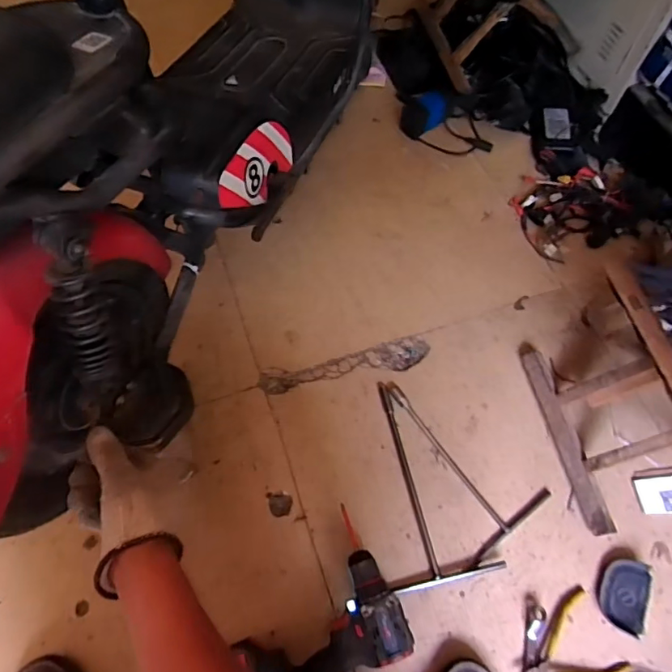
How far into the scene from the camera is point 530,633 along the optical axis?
0.710 meters

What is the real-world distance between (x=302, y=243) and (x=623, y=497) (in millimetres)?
722

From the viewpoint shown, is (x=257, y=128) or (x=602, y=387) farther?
(x=602, y=387)

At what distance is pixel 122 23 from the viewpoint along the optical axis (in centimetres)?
47.1

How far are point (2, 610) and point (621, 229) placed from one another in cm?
122.3

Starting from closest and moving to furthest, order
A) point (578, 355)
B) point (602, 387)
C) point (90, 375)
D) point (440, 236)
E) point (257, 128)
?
point (90, 375)
point (257, 128)
point (602, 387)
point (578, 355)
point (440, 236)

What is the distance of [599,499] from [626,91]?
838 mm

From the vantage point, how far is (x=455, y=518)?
776 millimetres

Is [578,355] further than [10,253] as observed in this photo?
Yes

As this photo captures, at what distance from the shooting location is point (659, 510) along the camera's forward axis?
0.797 metres

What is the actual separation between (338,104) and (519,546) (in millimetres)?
779

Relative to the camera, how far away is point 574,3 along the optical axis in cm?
107.8

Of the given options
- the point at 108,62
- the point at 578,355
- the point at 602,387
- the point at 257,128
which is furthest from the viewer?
the point at 578,355

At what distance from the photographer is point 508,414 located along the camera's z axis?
0.851 meters

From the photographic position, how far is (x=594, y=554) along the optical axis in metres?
0.772

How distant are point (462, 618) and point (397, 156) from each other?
90.3 centimetres

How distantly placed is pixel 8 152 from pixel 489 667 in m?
0.801

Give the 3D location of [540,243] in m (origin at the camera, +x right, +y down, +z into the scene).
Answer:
(0.408, -0.185, 1.010)

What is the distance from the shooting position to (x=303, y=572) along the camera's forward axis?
2.427 ft

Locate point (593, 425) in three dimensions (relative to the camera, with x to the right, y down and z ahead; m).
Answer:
(0.438, 0.152, 0.861)

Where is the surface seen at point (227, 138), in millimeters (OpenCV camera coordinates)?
(-133, -243, 625)

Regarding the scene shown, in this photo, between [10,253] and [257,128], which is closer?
[10,253]

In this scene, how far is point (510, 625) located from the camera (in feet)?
2.360
